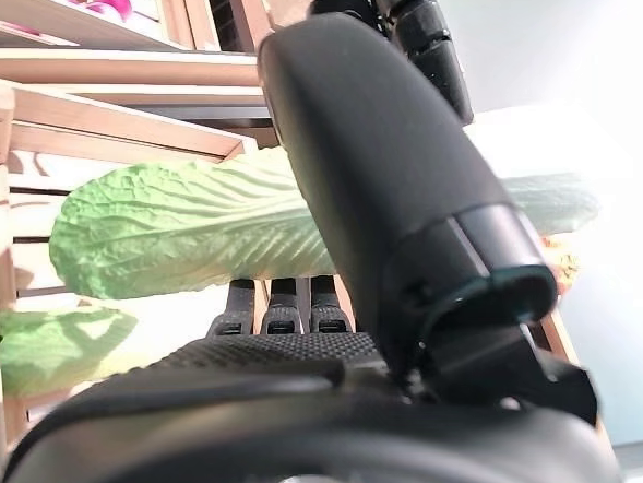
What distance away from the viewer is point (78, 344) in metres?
0.373

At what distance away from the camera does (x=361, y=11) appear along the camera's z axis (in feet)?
0.731

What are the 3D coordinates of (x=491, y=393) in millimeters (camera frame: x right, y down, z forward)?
(29, 26, 57)

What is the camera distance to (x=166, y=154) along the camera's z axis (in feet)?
1.886

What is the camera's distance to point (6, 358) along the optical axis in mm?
330

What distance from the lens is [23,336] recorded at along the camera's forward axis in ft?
1.137

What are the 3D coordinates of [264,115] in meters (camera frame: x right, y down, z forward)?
(-0.102, -0.225, 0.590)

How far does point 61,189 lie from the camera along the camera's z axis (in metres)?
0.483

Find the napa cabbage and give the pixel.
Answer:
(188, 231)

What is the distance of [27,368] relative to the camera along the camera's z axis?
1.116ft

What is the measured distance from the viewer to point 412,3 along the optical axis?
17.5cm

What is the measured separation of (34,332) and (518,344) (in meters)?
0.463
